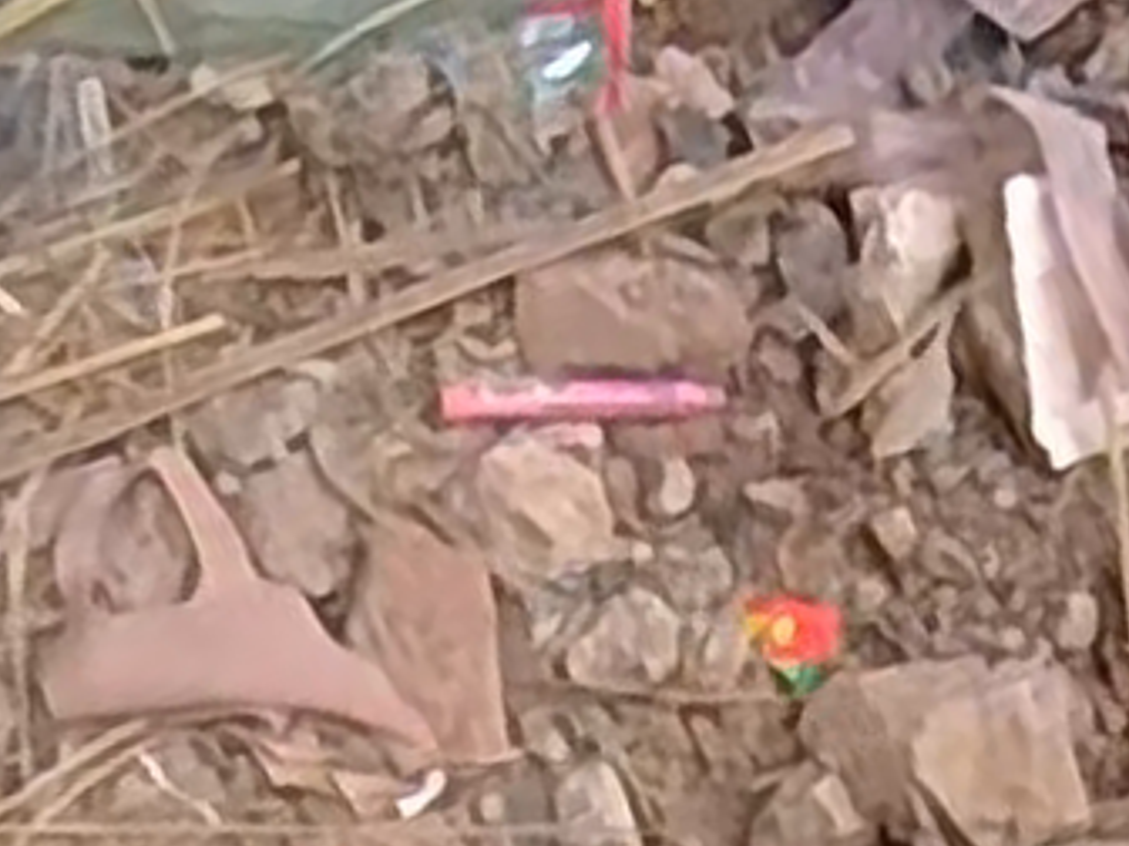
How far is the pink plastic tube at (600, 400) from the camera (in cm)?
82.7
